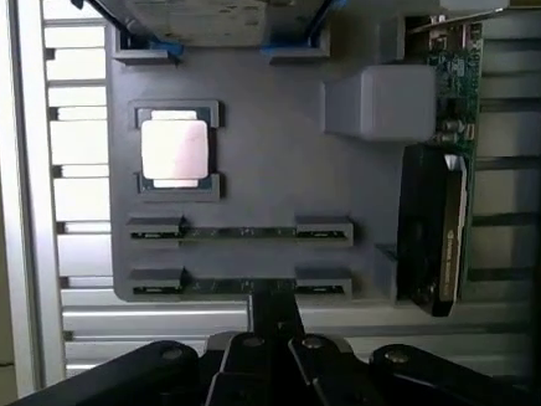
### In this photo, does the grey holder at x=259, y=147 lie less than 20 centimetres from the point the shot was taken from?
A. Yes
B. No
B

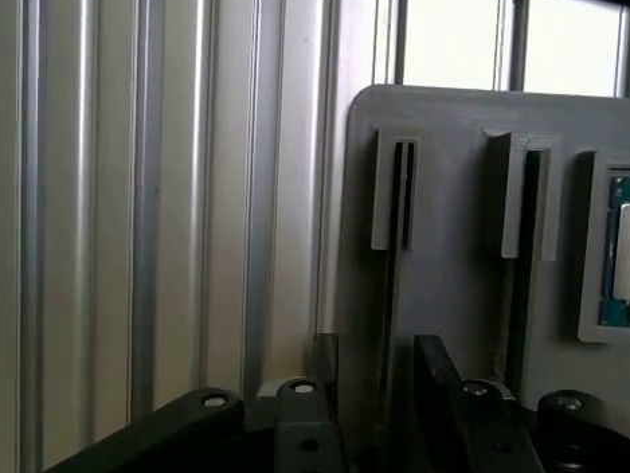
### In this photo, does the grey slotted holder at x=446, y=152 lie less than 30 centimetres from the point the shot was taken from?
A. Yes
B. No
A

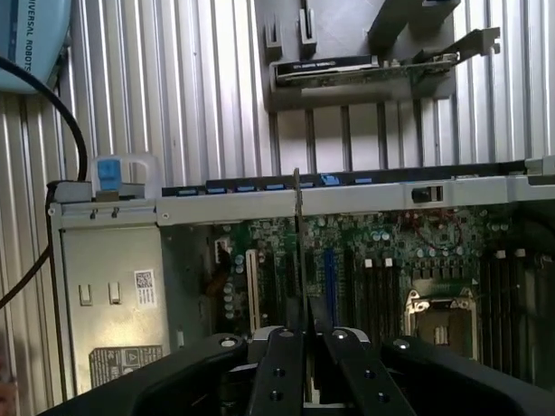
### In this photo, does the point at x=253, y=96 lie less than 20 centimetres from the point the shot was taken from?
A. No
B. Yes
A

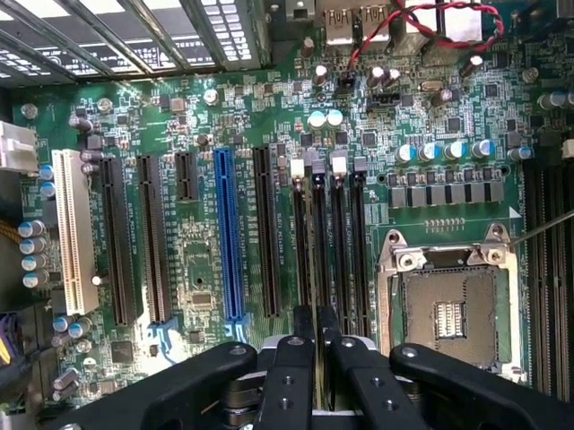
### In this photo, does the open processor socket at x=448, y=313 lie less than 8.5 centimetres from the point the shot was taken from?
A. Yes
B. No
B

